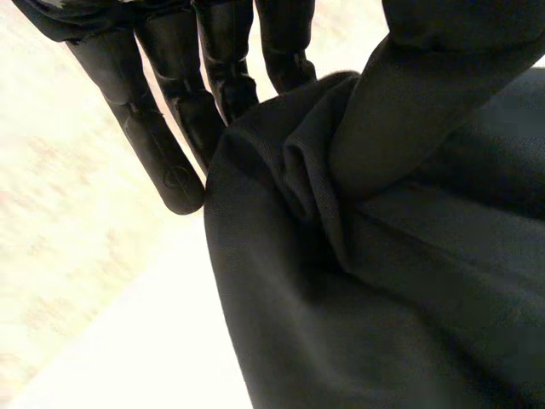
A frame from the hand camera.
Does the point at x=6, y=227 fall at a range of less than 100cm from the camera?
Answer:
Yes
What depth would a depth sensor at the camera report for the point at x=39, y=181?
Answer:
~52.5cm
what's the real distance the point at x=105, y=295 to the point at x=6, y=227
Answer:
~18.9cm
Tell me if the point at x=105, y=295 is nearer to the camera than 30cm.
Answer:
No
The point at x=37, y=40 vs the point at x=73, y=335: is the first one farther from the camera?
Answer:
No
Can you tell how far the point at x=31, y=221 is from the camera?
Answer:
~52.7cm
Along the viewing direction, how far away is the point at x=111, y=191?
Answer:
~58.0cm
